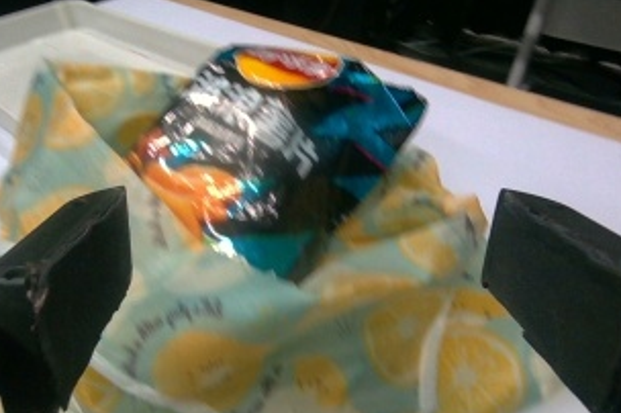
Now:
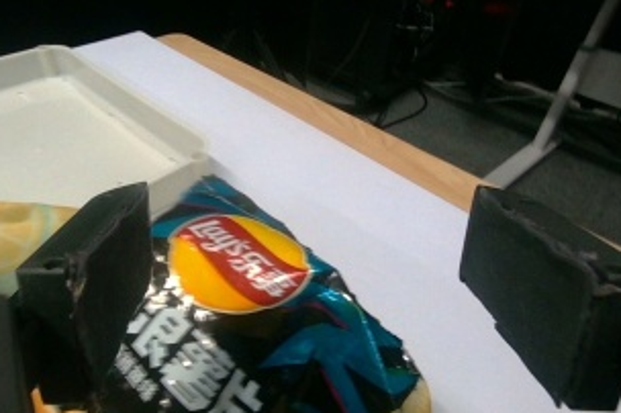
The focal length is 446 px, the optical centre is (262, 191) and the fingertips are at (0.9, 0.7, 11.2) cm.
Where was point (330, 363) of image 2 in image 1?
[362, 136]
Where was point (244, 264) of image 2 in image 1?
[294, 63]
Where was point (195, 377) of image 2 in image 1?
[272, 125]
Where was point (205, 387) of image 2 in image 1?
[280, 133]
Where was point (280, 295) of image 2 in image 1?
[325, 77]
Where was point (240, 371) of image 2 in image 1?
[300, 130]
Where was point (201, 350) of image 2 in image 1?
[274, 108]
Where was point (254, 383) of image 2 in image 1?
[310, 141]
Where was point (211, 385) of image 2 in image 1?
[284, 133]
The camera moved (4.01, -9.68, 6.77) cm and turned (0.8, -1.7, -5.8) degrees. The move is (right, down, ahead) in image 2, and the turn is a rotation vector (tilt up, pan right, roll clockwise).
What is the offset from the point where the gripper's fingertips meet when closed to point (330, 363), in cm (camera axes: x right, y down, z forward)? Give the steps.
Match in image 1: (362, 136)
Lens distortion: small
Corrected for the turn = (362, 136) rotated by (-0.8, 1.7, 5.8) degrees = (381, 153)
Shift in y = 153 - 363 = -210 px
Pixels from centre = 153 - 191 = -38 px
Depth = (focal length × move down - pixels from centre × move ahead) / shift = (446 × (-9.68) - (-38) × 6.77) / (-210) = (-4317.28 - (-257.26)) / (-210) = -4060.02 / (-210) = 19.3 cm
Right of the camera = (x - centre x) × depth / focal length = (330 - 262) × 19.3 / 446 = 2.9 cm
Down from the camera = (y - centre y) × depth / focal length = (363 - 191) × 19.3 / 446 = 7.4 cm
From the fingertips = (right, down, depth) - fingertips = (2.9, 7.4, 19.3) - (0.9, 0.7, 11.2) = (2.0, 6.7, 8.1) cm
Would the fingertips close on that exact spot? no
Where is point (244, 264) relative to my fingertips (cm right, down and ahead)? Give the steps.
Match in image 1: (294, 63)
Lens distortion: small
Corrected for the turn = (294, 63) rotated by (-0.8, 1.7, 5.8) degrees = (320, 74)
Shift in y = 74 - 264 = -190 px
Pixels from centre = 74 - 191 = -117 px
Depth = (focal length × move down - pixels from centre × move ahead) / shift = (446 × (-9.68) - (-117) × 6.77) / (-190) = (-4317.28 - (-792.09)) / (-190) = -3525.19 / (-190) = 18.6 cm
Right of the camera = (x - centre x) × depth / focal length = (244 - 262) × 18.6 / 446 = -0.8 cm
Down from the camera = (y - centre y) × depth / focal length = (264 - 191) × 18.6 / 446 = 3.0 cm
From the fingertips = (right, down, depth) - fingertips = (-0.8, 3.0, 18.6) - (0.9, 0.7, 11.2) = (-1.7, 2.3, 7.4) cm
Would the fingertips close on that exact spot? no
